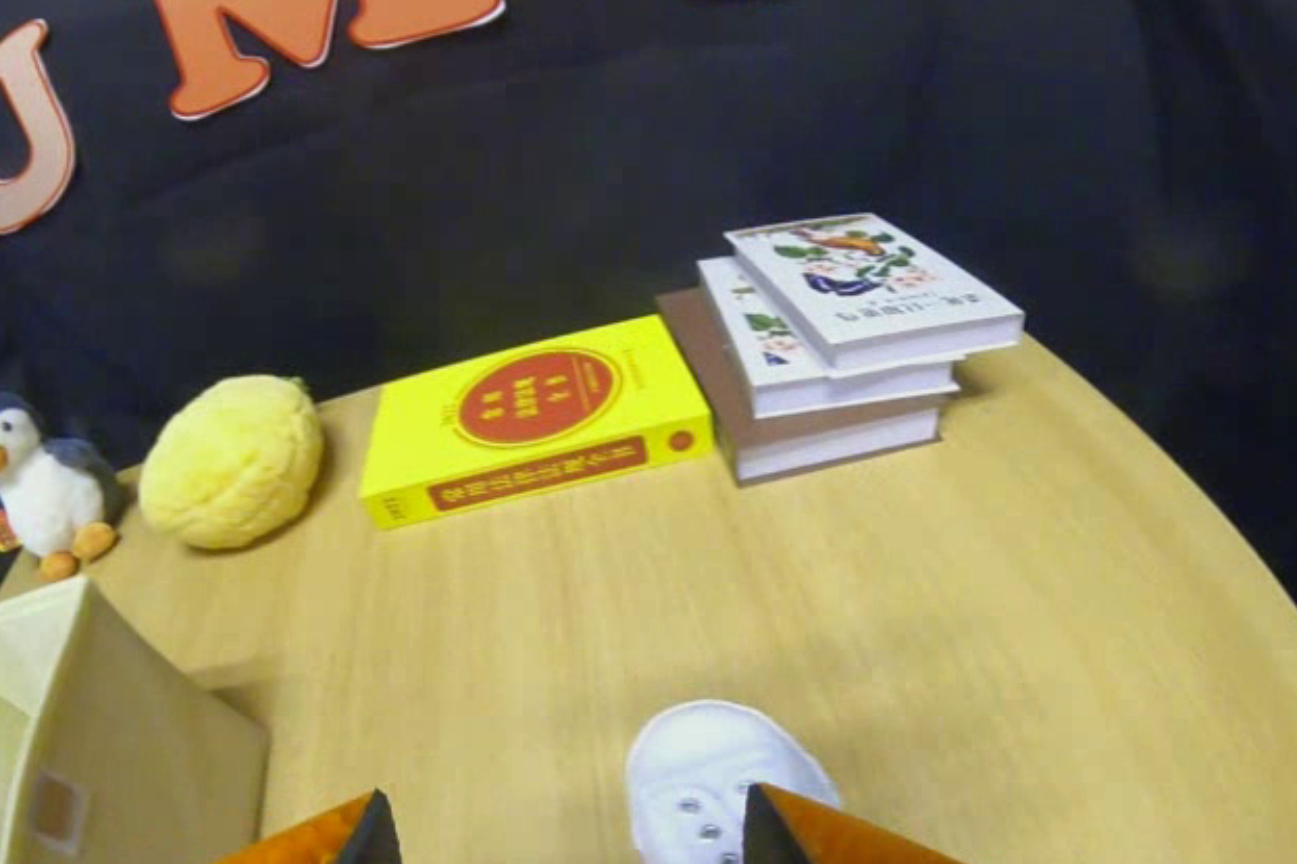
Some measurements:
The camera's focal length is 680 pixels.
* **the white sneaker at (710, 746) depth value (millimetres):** 268
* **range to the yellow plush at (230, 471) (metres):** 0.489
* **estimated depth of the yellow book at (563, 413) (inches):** 19.8
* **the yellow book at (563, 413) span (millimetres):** 261
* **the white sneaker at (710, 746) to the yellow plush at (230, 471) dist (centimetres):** 42.0
